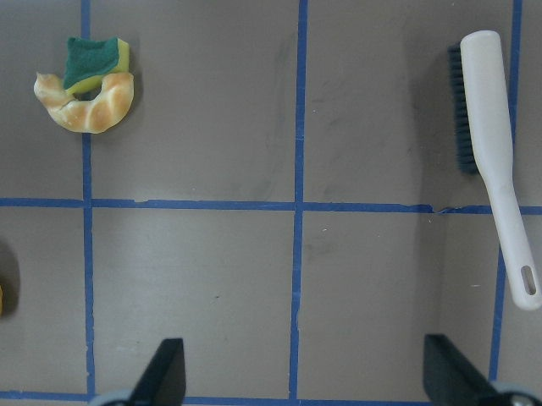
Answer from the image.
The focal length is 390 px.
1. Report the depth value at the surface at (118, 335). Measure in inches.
19 inches
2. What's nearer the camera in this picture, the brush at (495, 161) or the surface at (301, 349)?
the brush at (495, 161)
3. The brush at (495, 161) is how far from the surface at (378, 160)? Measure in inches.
5 inches
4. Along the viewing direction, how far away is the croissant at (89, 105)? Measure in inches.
16 inches
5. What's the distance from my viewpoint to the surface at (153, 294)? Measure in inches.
18 inches
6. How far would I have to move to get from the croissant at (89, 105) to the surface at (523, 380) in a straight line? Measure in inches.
23 inches
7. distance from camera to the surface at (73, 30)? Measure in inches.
18 inches
